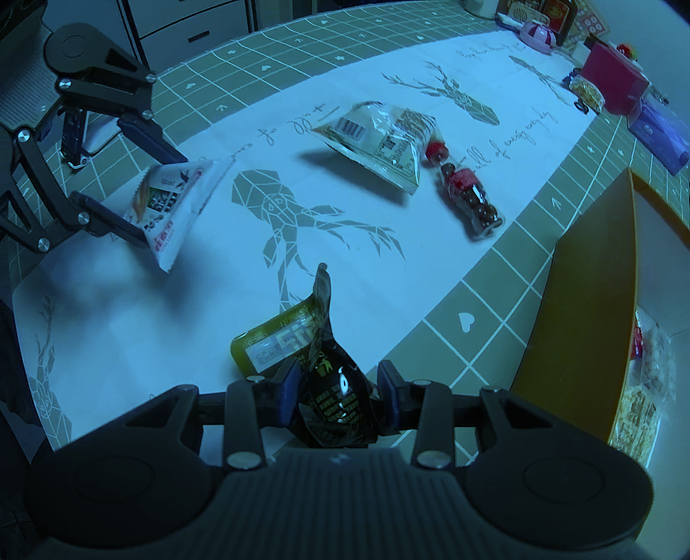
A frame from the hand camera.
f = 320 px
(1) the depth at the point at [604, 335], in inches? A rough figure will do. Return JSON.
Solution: {"answer_in": 5}
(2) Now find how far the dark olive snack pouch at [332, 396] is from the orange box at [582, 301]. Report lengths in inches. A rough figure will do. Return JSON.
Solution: {"answer_in": 7}
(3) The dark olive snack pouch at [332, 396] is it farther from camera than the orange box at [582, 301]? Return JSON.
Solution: {"answer": false}
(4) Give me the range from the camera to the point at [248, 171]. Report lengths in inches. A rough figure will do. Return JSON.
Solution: {"answer_in": 11}
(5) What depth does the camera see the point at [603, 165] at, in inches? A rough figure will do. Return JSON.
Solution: {"answer_in": 13}
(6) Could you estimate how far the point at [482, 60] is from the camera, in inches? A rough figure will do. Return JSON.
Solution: {"answer_in": 16}
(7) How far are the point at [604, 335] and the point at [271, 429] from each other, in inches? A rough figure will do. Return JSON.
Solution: {"answer_in": 8}
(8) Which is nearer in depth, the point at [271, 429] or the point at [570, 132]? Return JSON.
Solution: {"answer": "point at [271, 429]"}
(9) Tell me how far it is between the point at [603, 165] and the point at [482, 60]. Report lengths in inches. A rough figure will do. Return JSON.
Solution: {"answer_in": 11}
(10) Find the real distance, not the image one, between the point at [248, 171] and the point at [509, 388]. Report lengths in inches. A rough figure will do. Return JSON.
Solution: {"answer_in": 11}
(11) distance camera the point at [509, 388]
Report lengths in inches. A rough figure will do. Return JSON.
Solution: {"answer_in": 8}
